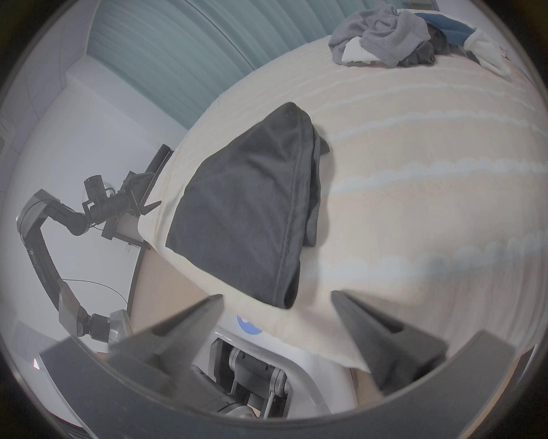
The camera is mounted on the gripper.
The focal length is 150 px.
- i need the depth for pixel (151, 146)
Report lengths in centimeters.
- 190.8 centimeters
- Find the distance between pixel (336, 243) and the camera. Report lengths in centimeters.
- 11.1 centimeters
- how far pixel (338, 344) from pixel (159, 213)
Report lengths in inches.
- 24.7 inches
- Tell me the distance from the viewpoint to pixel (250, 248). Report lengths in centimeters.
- 14.5 centimeters
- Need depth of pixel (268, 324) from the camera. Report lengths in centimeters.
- 12.3 centimeters
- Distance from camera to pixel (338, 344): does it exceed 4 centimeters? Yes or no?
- yes
